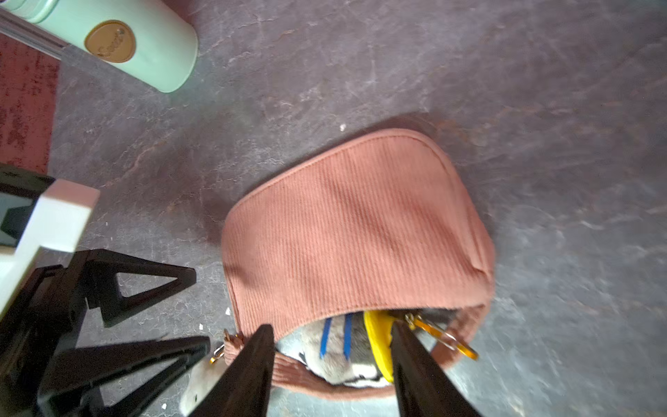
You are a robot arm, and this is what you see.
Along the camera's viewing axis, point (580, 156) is one hundred seventy-four millimetres out.
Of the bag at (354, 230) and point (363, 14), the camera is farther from point (363, 14).
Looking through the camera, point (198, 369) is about two hundred sixty-two millimetres away.
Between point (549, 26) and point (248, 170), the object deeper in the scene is point (248, 170).
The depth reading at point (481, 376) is one hundred eighty-six millimetres.
